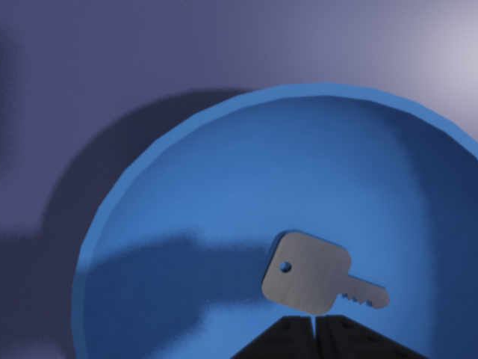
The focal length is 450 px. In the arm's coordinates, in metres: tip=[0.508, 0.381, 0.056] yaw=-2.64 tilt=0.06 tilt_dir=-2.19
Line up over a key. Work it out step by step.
Key: at (315, 275)
Spot straight below the gripper: (288, 248)
Offset right in the image ≈ 0.009 m
Offset up in the image ≈ -0.009 m
Image right, in the arm's axes = (cos(yaw), sin(yaw)) = (cos(-2.64), sin(-2.64)) = (-0.877, -0.481)
Image up, in the arm's axes = (-sin(yaw), cos(yaw)) = (0.481, -0.877)
Move = offset right * image right + offset up * image up = 0.009 * (-0.877, -0.481) + (-0.009) * (0.481, -0.877) = (-0.012, 0.004) m
New position = tip + move = (0.508, 0.381) + (-0.012, 0.004) = (0.496, 0.385) m
Distance to move = sqrt((-0.012)^2 + 0.004^2) = 0.013 m
Lined up before moving (within 0.02 m)? 0.013 < 0.02, so yes
